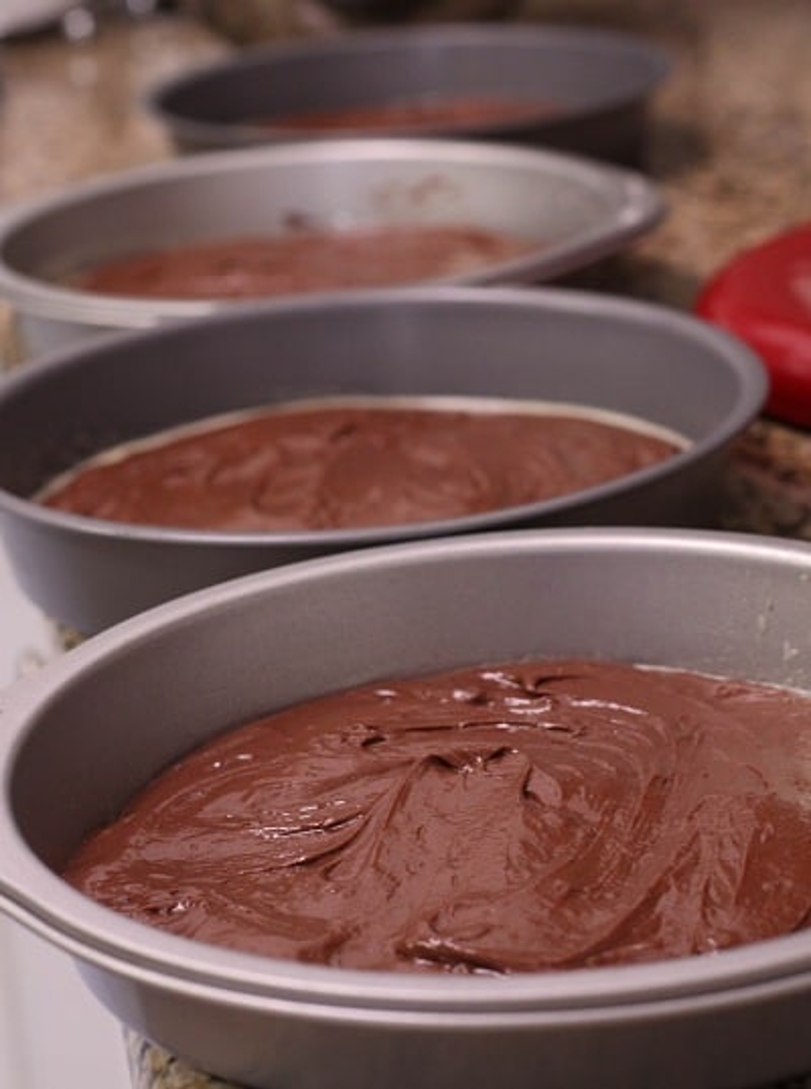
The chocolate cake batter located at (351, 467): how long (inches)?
8.1 inches
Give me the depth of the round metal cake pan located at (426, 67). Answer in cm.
138.4 centimeters
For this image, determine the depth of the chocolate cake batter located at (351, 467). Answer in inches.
38.9 inches
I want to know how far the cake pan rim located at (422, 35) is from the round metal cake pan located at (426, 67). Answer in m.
0.015 meters
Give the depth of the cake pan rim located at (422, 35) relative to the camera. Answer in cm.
138.6 centimeters
